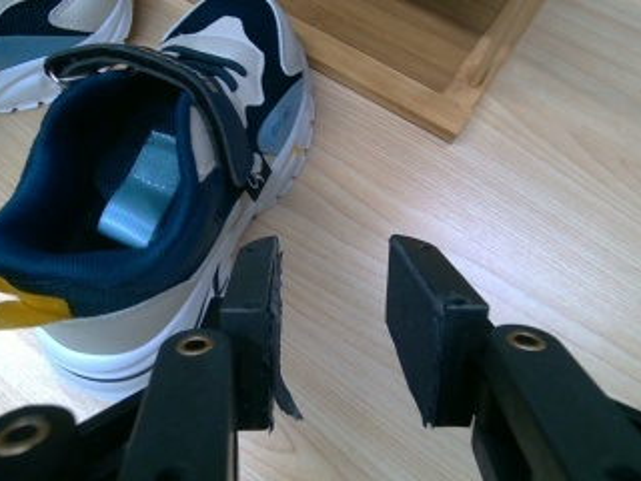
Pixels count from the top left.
In camera coordinates, the sneaker @ (147,181) has a depth of 0.179 m.
Along the camera's viewing axis, the spot at pixel (247,435) is 0.202 m out.
The depth of the spot at pixel (131,25) minus the depth of the spot at pixel (533,353) comes out to 0.206 m.
Looking at the spot at pixel (491,35) and the spot at pixel (153,339), what sits nearer the lens is the spot at pixel (153,339).
The 3D distance between the sneaker @ (147,181) and the spot at pixel (533,353) comes to 0.159 m.
